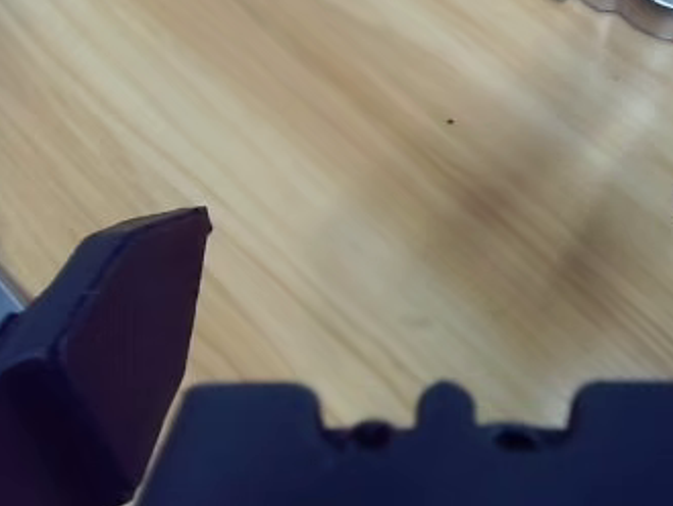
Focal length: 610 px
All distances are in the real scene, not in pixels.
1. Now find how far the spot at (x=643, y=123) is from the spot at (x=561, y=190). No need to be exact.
0.05 m.
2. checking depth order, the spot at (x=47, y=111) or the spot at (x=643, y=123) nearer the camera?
The spot at (x=643, y=123).
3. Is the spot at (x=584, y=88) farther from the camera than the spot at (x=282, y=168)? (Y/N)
N.
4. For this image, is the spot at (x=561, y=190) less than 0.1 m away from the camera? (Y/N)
N.
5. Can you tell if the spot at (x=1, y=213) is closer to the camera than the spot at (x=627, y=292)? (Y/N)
N.
